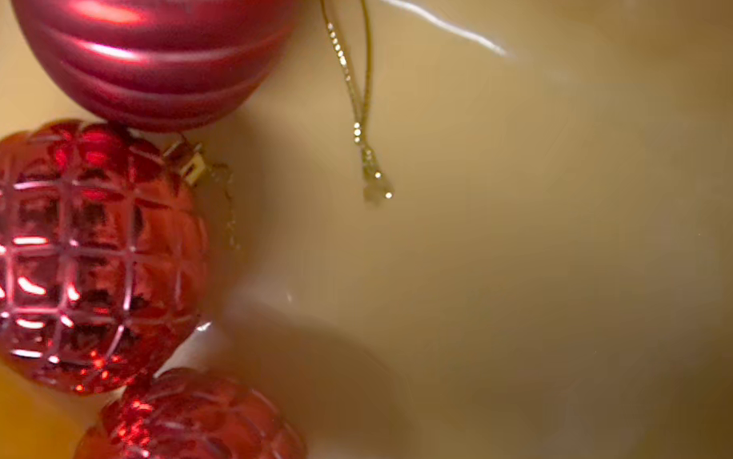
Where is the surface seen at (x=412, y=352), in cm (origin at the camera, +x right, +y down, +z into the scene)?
(1.0, 2.8, 13.6)

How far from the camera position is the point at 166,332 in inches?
3.79

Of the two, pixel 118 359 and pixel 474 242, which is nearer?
pixel 118 359

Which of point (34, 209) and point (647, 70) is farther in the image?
point (647, 70)

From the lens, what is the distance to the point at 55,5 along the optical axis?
0.272 ft

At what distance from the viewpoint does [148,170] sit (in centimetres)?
9.7

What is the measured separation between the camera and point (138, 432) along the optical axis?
95 millimetres

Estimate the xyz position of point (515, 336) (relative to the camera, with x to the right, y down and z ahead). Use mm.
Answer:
(32, 23, 135)

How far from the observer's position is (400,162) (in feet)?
0.439

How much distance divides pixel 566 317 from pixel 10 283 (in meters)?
0.116

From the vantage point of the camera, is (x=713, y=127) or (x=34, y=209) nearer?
(x=34, y=209)

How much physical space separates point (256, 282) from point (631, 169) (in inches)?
3.23

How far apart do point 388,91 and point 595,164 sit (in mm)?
44

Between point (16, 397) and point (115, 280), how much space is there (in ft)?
0.274

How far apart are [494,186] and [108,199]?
0.277 feet

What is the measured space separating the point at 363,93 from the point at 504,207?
39 millimetres

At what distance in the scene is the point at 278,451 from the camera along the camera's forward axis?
0.105 m

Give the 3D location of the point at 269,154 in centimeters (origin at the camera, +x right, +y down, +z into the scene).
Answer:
(-2.4, -1.7, 13.4)

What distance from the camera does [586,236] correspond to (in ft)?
0.438

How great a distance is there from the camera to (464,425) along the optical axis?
137 mm

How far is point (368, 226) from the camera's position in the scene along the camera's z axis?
0.135 metres
